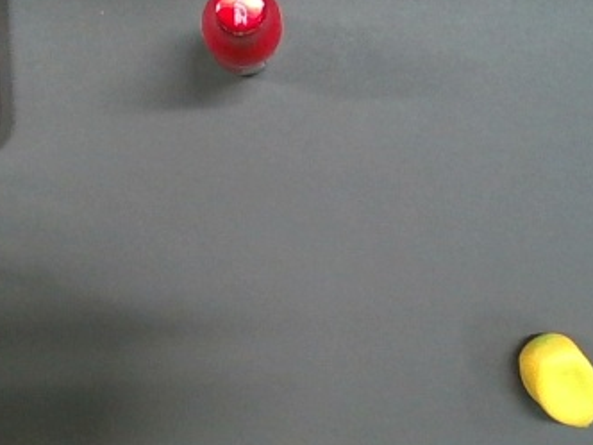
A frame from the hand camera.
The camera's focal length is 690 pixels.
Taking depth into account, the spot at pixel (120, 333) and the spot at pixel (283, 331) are 14.0 cm apart.
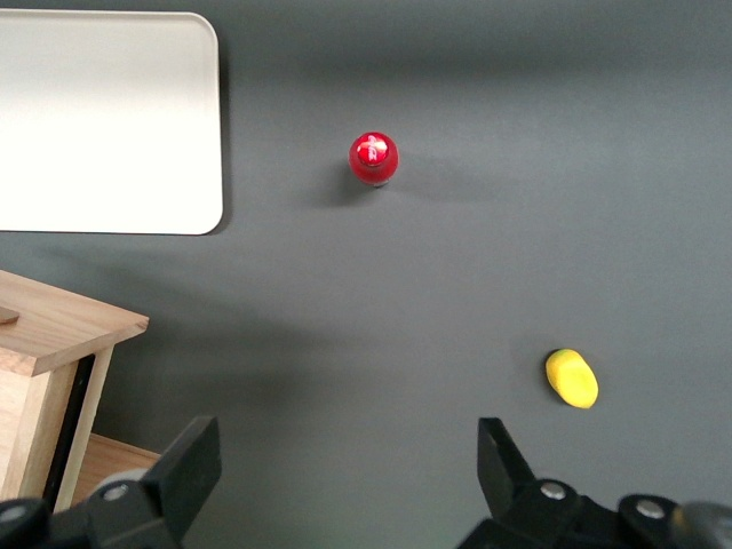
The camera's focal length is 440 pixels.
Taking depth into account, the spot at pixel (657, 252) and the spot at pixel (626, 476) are 32.9 cm apart.
